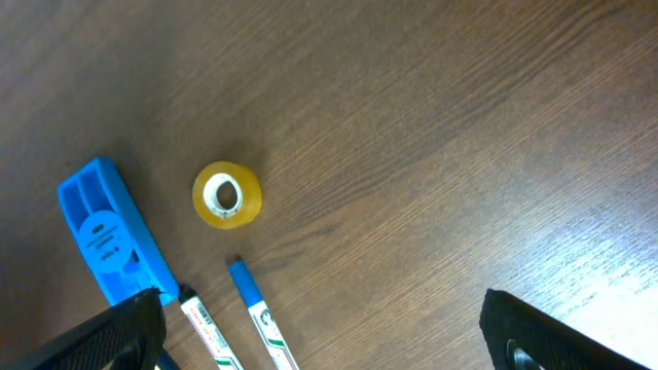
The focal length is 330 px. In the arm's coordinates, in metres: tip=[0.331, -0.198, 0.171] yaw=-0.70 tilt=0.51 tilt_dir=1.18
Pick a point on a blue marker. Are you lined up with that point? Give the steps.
Blue marker: at (257, 307)
Going straight down, the gripper lands at: (363, 238)
Error right in the image ≈ -0.086 m
Error up in the image ≈ -0.058 m
Image right, in the arm's axes = (cos(yaw), sin(yaw)) = (cos(-0.70), sin(-0.70)) = (0.765, -0.644)
Image up, in the arm's axes = (-sin(yaw), cos(yaw)) = (0.644, 0.765)
Move = error right · image right + error up · image up = -0.086 · (0.765, -0.644) + (-0.058) · (0.644, 0.765) = (-0.103, 0.011) m
Goal = tip + move = (0.331, -0.198) + (-0.103, 0.011) = (0.228, -0.187) m
Length of the move = √((-0.103)² + 0.011²) = 0.104 m
Lined up (within 0.02 m)? 0.104 ≥ 0.02, so no
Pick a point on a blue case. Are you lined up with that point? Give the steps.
Blue case: at (113, 236)
Going straight down, the gripper lands at: (363, 238)
Error right in the image ≈ -0.212 m
Error up in the image ≈ -0.002 m
Image right, in the arm's axes = (cos(yaw), sin(yaw)) = (cos(-0.70), sin(-0.70)) = (0.765, -0.644)
Image up, in the arm's axes = (-sin(yaw), cos(yaw)) = (0.644, 0.765)
Move = error right · image right + error up · image up = -0.212 · (0.765, -0.644) + (-0.002) · (0.644, 0.765) = (-0.163, 0.135) m
Goal = tip + move = (0.331, -0.198) + (-0.163, 0.135) = (0.168, -0.063) m
Length of the move = √((-0.163)² + 0.135²) = 0.212 m
Lined up (within 0.02 m)? 0.212 ≥ 0.02, so no
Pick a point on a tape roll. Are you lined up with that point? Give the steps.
Tape roll: at (224, 174)
Going straight down, the gripper lands at: (363, 238)
Error right in the image ≈ -0.114 m
Error up in the image ≈ 0.052 m
Image right, in the arm's axes = (cos(yaw), sin(yaw)) = (cos(-0.70), sin(-0.70)) = (0.765, -0.644)
Image up, in the arm's axes = (-sin(yaw), cos(yaw)) = (0.644, 0.765)
Move = error right · image right + error up · image up = -0.114 · (0.765, -0.644) + 0.052 · (0.644, 0.765) = (-0.054, 0.113) m
Goal = tip + move = (0.331, -0.198) + (-0.054, 0.113) = (0.277, -0.085) m
Length of the move = √((-0.054)² + 0.113²) = 0.125 m
Lined up (within 0.02 m)? 0.125 ≥ 0.02, so no
